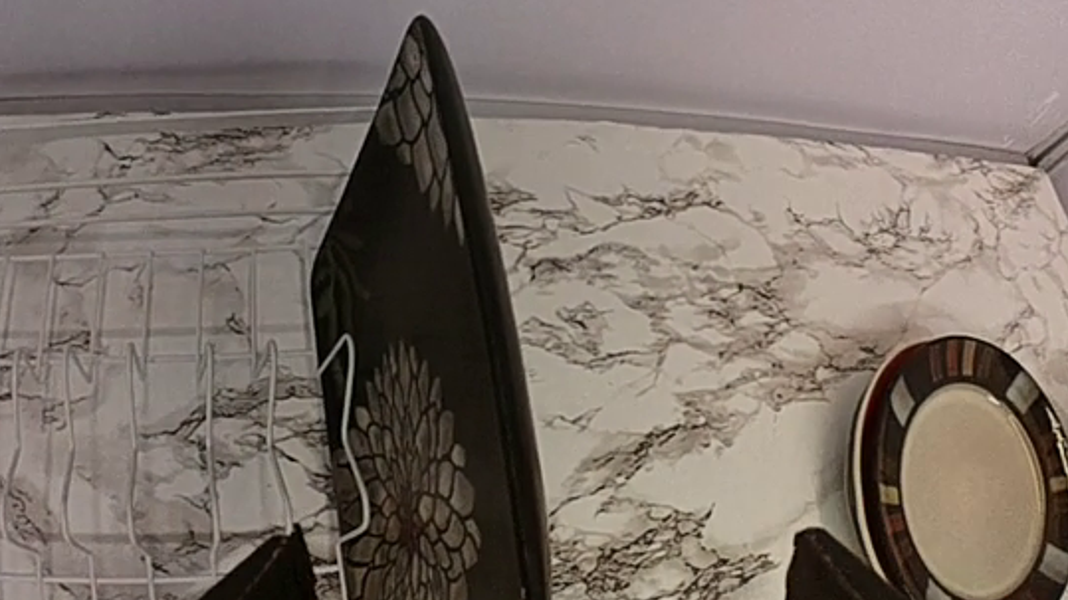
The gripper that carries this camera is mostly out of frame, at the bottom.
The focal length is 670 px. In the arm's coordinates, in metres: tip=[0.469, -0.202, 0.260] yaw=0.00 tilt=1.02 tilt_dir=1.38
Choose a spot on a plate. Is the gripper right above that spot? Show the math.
Plate: at (961, 472)
Going straight down, the gripper lands at: (437, 589)
Offset right in the picture ≈ 0.359 m
Offset up in the picture ≈ 0.050 m
Picture right, in the arm's axes = (cos(yaw), sin(yaw)) = (cos(0.00), sin(0.00)) = (1.000, 0.000)
Picture up, in the arm's axes = (-sin(yaw), cos(yaw)) = (0.000, 1.000)
Move = offset right × picture right + offset up × picture up = 0.359 × (1.000, 0.000) + 0.050 × (0.000, 1.000) = (0.359, 0.050) m
Target = tip + move = (0.469, -0.202) + (0.359, 0.050) = (0.828, -0.152) m
Distance to move = √(0.359² + 0.050²) = 0.362 m
Lined up (within 0.02 m)? 0.362 ≥ 0.02, so no
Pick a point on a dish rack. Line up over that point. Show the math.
Dish rack: at (107, 363)
Going straight down, the gripper lands at: (437, 589)
Offset right in the picture ≈ -0.175 m
Offset up in the picture ≈ 0.099 m
Picture right, in the arm's axes = (cos(yaw), sin(yaw)) = (cos(0.00), sin(0.00)) = (1.000, 0.000)
Picture up, in the arm's axes = (-sin(yaw), cos(yaw)) = (0.000, 1.000)
Move = offset right × picture right + offset up × picture up = -0.175 × (1.000, 0.000) + 0.099 × (0.000, 1.000) = (-0.175, 0.099) m
Target = tip + move = (0.469, -0.202) + (-0.175, 0.099) = (0.294, -0.103) m
Distance to move = √((-0.175)² + 0.099²) = 0.201 m
Lined up before the move (within 0.02 m)? 0.201 ≥ 0.02, so no
